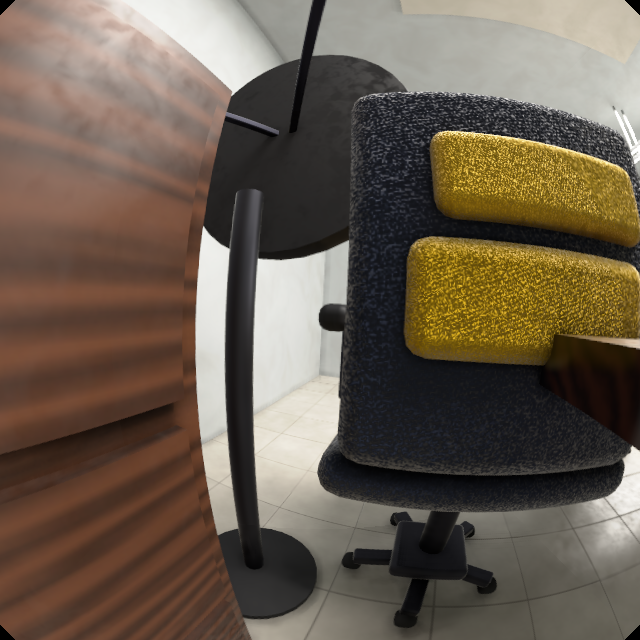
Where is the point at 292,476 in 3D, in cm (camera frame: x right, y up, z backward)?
(-12.6, -71.7, -107.2)

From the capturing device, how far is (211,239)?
49.94 inches

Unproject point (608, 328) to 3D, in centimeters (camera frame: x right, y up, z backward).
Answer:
(33.1, -1.0, -17.5)

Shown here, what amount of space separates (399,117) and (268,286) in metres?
1.661

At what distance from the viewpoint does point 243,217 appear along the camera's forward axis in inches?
17.70

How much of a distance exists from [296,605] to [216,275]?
1.438 m

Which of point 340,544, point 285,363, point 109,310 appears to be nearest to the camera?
point 109,310

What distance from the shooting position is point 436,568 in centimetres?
42.4

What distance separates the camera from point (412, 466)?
283 mm

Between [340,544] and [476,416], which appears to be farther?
[340,544]

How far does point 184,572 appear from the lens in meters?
0.161

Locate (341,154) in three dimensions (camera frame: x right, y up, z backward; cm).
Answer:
(4.8, 36.7, -51.1)

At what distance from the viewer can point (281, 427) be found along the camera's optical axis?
62.85 inches

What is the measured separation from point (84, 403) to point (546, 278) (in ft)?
1.330

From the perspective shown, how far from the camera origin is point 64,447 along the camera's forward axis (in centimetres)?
10.1

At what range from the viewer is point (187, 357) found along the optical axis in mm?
220

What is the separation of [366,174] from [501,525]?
119.6cm

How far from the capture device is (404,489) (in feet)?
0.965

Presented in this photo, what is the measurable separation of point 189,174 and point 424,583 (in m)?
0.917

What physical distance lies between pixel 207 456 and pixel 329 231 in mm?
1221

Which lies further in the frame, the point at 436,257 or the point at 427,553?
the point at 427,553

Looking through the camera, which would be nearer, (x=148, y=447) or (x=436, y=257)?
(x=148, y=447)

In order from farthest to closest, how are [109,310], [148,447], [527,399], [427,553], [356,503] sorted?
[356,503]
[427,553]
[527,399]
[148,447]
[109,310]
